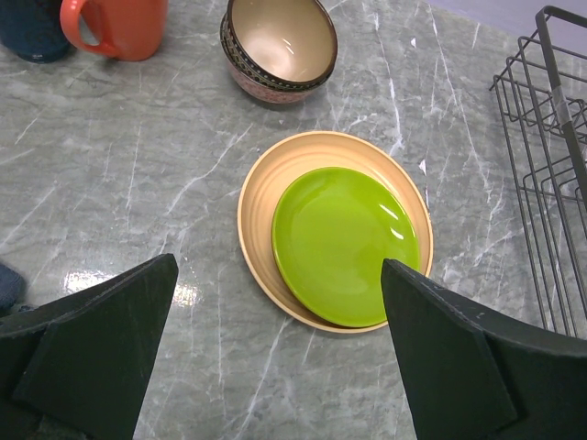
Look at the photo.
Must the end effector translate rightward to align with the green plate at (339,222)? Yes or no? yes
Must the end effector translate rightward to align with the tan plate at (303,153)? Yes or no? yes
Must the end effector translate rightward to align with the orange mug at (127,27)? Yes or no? no
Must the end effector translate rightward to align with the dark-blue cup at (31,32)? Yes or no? no
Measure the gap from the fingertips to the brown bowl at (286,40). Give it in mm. 312 millimeters
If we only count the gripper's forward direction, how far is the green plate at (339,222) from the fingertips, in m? 0.142 meters
